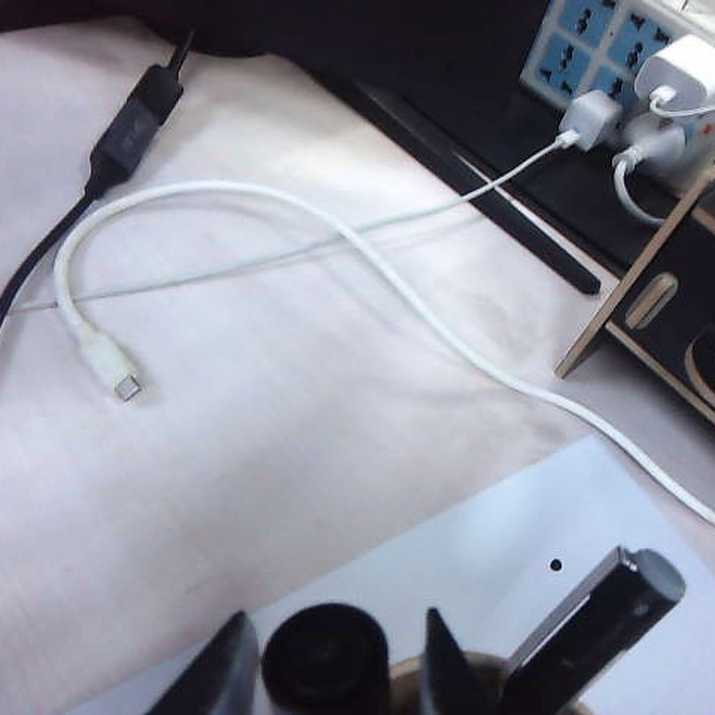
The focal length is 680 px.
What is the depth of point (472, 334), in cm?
33.2
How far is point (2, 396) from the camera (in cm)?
24.7
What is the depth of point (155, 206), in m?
0.328
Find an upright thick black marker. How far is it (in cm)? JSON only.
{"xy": [325, 656], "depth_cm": 9.8}
